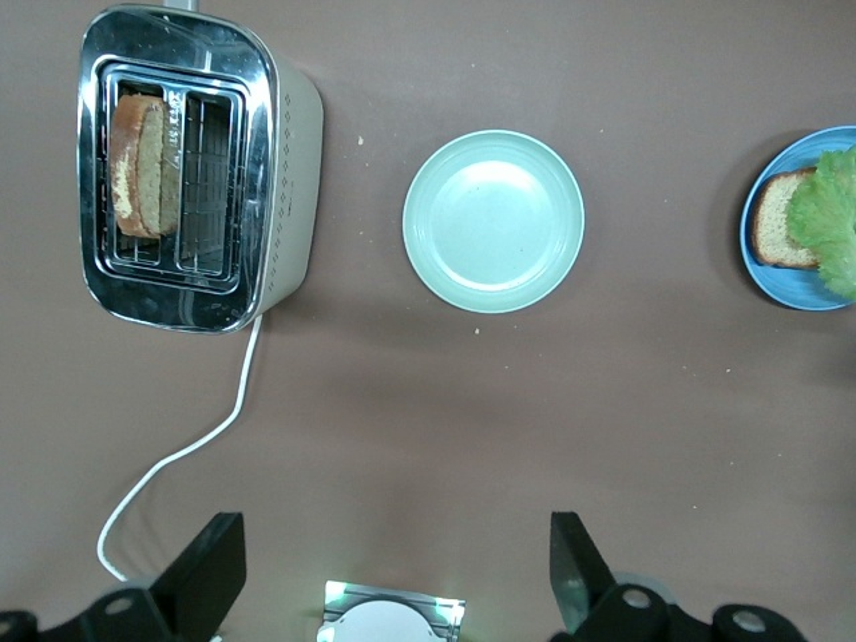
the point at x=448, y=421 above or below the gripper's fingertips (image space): above
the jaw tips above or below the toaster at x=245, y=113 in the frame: below
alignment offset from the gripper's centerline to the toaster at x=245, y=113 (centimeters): left 13.4, up 20.6
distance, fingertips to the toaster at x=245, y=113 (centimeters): 35.0
